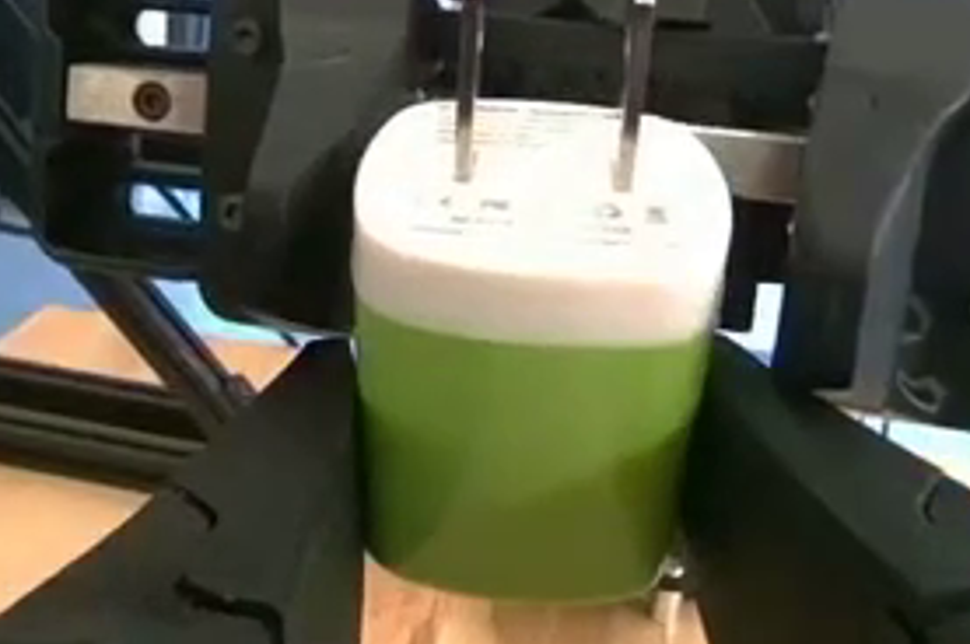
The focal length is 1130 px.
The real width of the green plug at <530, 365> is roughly 28 millimetres.
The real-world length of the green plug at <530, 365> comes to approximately 42 millimetres.
